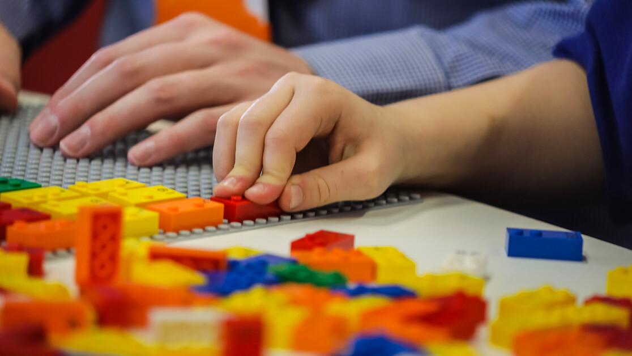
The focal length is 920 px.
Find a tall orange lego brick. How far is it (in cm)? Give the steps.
Position in the image: (98, 245)
Opposite edges: (94, 283), (101, 206)
Size in pixels = √((101 - 94)² + (283 - 206)²) = 77 px
Physical size ≈ 2.8 cm
Depth = focal length · physical size / size in pixels = 920 · 2.8 / 77 = 33.5 cm
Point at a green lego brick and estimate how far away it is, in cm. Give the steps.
Position in the image: (306, 275)
Opposite edges: (268, 268), (346, 281)
Size in pixels = √((346 - 268)² + (281 - 268)²) = 79 px
Physical size ≈ 3.0 cm
Depth = focal length · physical size / size in pixels = 920 · 3.0 / 79 = 34.9 cm
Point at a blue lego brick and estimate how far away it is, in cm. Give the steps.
Position in the image: (238, 278)
Opposite edges: (194, 287), (273, 274)
Size in pixels = √((273 - 194)² + (287 - 274)²) = 80 px
Physical size ≈ 3.0 cm
Depth = focal length · physical size / size in pixels = 920 · 3.0 / 80 = 34.5 cm
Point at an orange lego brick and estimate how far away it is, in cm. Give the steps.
Position in the image: (339, 262)
Opposite edges: (292, 252), (375, 270)
Size in pixels = √((375 - 292)² + (270 - 252)²) = 85 px
Physical size ≈ 3.4 cm
Depth = focal length · physical size / size in pixels = 920 · 3.4 / 85 = 36.8 cm
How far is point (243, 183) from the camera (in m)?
0.451
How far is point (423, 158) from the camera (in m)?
0.525
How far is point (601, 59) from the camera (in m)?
0.537
